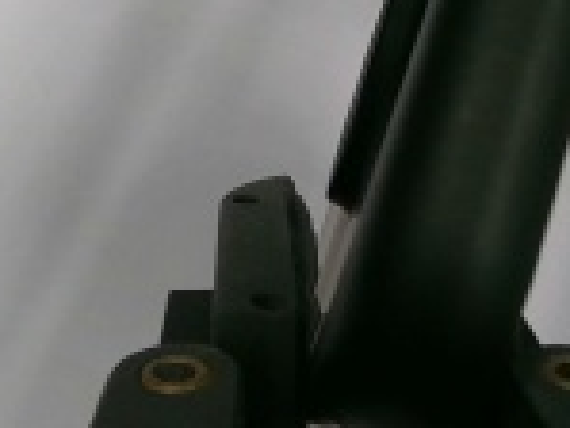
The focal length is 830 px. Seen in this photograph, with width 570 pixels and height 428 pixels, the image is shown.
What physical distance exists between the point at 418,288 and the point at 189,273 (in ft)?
0.512

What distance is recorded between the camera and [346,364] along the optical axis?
0.078m

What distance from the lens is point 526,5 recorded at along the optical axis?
0.076 m

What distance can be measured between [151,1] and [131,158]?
2.00 inches

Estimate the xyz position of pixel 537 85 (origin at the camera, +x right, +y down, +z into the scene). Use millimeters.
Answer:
(23, -12, 76)

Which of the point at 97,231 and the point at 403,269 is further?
the point at 97,231

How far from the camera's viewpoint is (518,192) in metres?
0.076

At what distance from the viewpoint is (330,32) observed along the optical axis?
256 mm

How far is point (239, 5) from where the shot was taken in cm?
25.5

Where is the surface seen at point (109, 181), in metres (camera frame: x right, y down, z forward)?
(-0.049, -0.009, 0.232)

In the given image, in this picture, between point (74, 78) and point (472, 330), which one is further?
point (74, 78)

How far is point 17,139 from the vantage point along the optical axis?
0.233 meters

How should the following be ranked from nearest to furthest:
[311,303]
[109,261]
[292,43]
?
1. [311,303]
2. [109,261]
3. [292,43]

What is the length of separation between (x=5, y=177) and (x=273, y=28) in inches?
3.56

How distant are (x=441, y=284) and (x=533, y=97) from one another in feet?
0.062

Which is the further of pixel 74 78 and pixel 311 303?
pixel 74 78

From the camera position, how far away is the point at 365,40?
25.7 cm

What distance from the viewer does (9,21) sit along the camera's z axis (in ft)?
0.799

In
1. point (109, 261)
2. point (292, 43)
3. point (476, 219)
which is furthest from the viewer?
point (292, 43)

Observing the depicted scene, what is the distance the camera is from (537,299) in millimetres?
237

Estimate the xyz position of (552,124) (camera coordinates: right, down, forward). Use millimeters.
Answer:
(25, -8, 77)

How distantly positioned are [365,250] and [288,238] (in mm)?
33

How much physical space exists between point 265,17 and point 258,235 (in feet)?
0.516
